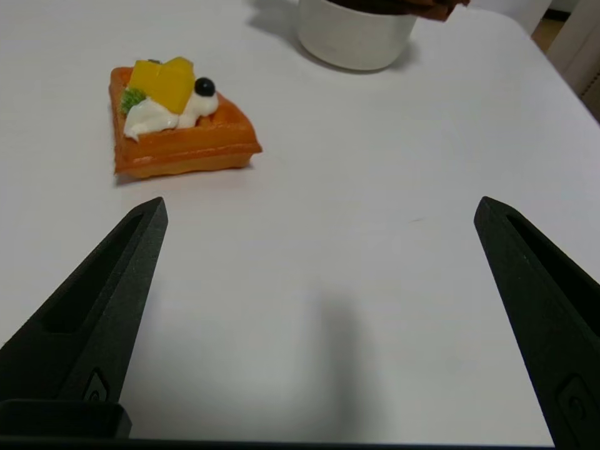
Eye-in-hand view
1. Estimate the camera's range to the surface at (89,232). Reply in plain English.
The surface at (89,232) is at a depth of 8.5 inches.
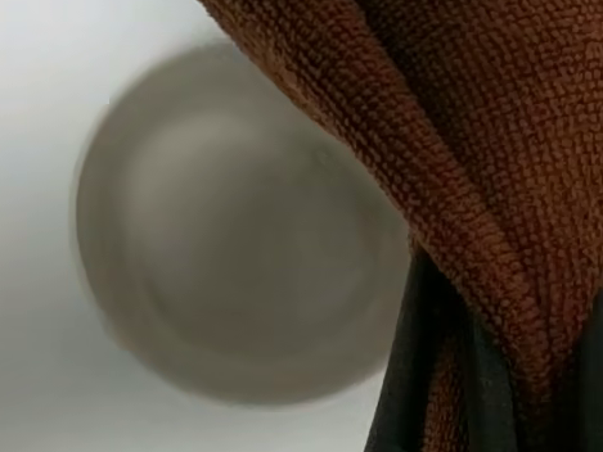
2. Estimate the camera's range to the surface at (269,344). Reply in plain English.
The surface at (269,344) is at a depth of 10.8 inches.
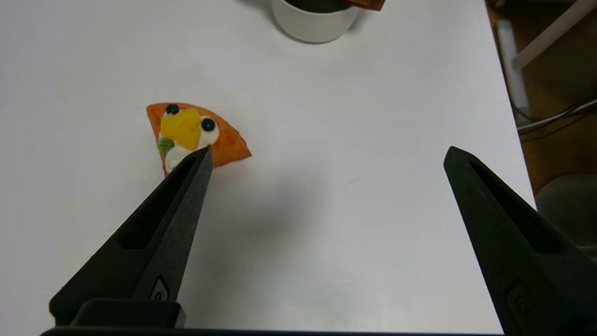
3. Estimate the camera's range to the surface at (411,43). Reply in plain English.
The surface at (411,43) is at a depth of 16.0 inches.
